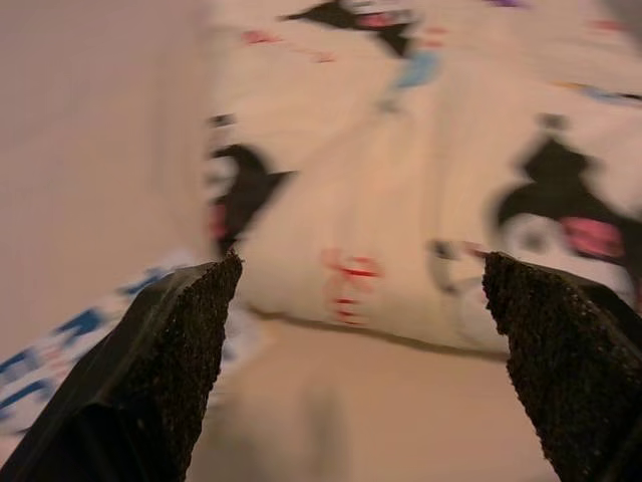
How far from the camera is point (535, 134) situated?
0.376 metres

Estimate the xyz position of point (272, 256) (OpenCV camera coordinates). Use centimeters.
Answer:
(-4.0, 1.6, 33.3)

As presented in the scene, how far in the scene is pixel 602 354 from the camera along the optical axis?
6.5cm

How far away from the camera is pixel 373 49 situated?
55.9cm

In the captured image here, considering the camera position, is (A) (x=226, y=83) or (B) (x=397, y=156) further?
(A) (x=226, y=83)

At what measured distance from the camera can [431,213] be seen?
340 mm

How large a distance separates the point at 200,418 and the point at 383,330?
0.917ft

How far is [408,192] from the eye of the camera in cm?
35.2

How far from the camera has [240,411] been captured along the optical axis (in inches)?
12.84

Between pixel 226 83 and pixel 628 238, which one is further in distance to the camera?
pixel 226 83

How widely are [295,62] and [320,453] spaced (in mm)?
447

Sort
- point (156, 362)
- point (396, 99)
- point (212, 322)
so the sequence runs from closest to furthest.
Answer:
1. point (156, 362)
2. point (212, 322)
3. point (396, 99)

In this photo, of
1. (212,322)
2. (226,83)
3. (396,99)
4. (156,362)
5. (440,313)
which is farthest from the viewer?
(226,83)

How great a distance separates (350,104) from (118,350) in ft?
1.513

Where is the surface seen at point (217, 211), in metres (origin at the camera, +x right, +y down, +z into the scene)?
(-0.105, -0.026, 0.408)

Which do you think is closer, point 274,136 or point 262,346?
point 262,346

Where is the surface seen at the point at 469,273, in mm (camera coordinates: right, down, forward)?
(117, 28, 316)

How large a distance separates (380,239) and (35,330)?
309 mm

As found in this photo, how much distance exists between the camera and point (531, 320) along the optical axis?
3.41 inches

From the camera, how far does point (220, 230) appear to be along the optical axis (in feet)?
1.313

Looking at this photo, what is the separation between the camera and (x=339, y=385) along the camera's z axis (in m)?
0.345

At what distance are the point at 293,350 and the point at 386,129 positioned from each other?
0.749 feet

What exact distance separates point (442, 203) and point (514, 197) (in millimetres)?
61
